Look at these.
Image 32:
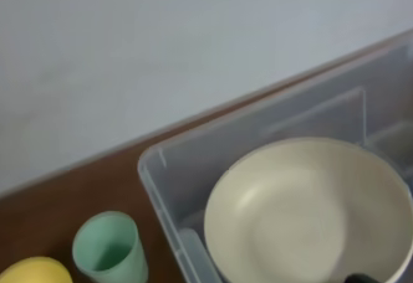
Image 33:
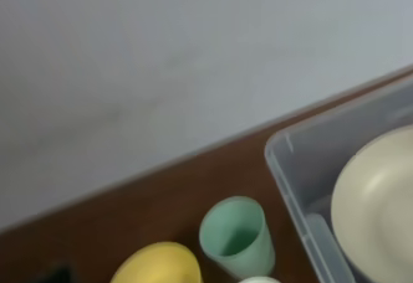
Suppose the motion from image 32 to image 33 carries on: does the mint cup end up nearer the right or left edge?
right
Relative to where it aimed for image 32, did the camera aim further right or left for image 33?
left
